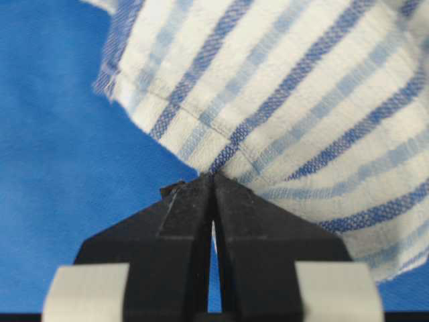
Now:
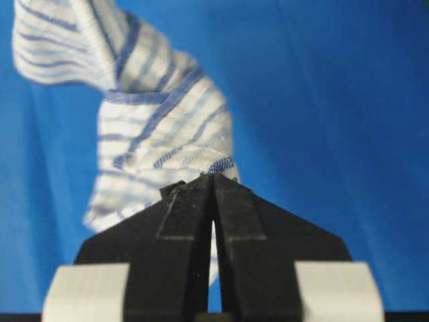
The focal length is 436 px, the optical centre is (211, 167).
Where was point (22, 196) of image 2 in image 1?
out of view
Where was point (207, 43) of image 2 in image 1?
out of view
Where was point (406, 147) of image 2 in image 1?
out of view
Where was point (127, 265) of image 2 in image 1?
on the gripper
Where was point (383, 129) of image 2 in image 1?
out of view
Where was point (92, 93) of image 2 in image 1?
out of view
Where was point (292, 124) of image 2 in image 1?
out of view
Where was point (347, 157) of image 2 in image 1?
out of view
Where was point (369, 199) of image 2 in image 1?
out of view
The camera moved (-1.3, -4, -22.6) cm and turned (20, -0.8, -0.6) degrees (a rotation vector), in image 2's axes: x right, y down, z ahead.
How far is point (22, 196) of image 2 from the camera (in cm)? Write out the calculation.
Match in image 1: out of view, so can't triangulate
Estimated depth: about 41.4 cm
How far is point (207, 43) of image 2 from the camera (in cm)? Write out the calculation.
Match in image 1: out of view, so can't triangulate
Estimated depth: about 44.8 cm
